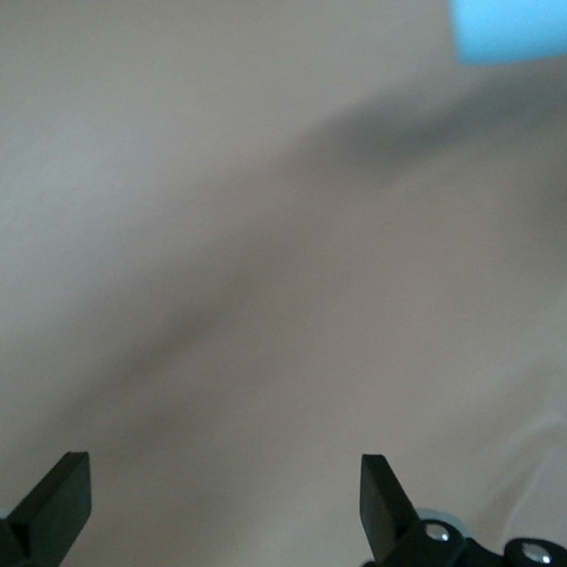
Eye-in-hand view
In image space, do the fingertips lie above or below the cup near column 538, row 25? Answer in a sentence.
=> The fingertips appear below the cup near column 538, row 25 in the camera image.
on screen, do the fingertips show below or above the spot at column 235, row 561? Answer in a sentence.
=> The fingertips appear above the spot at column 235, row 561 in the picture.
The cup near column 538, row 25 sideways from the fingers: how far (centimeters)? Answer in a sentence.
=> Centering the tool tip on the cup near column 538, row 25 calls for a sideways translation of 18.9 centimetres right.
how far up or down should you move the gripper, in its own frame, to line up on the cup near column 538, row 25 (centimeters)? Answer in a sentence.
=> To line the gripper up with the cup near column 538, row 25 in its own frame, it must move 21.8 centimetres up.
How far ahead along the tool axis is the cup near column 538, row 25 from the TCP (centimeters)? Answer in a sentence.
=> The along-axis distance from the fingertips to the cup near column 538, row 25 works out to 14.5 centimetres.
